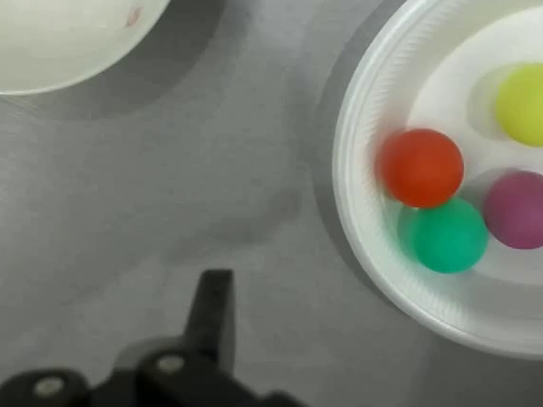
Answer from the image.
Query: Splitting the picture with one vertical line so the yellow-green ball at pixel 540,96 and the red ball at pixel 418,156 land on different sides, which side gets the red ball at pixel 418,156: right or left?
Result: left
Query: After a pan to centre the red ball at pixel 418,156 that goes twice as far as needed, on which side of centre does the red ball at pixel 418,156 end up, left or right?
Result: left
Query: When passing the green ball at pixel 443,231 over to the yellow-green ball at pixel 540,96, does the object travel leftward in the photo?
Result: no
